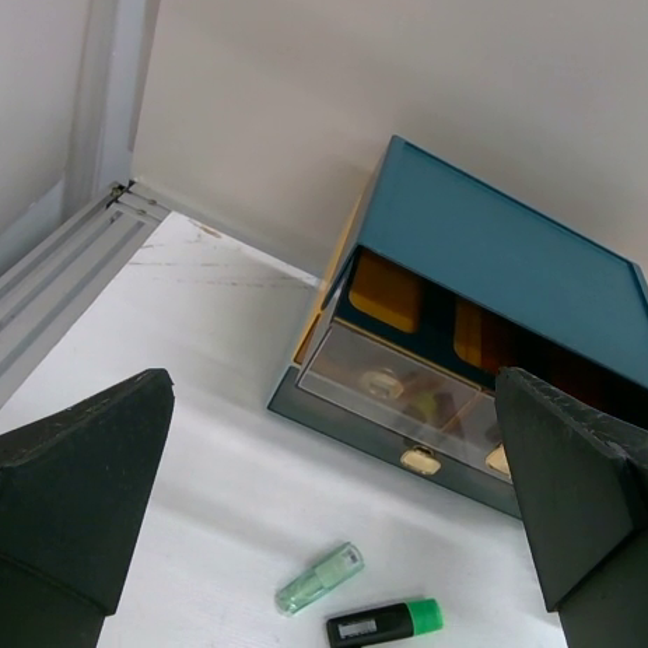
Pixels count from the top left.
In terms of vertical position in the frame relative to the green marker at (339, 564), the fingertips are further up.
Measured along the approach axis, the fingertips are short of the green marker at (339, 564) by 0.051m.
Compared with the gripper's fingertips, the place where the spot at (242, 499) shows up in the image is lower.
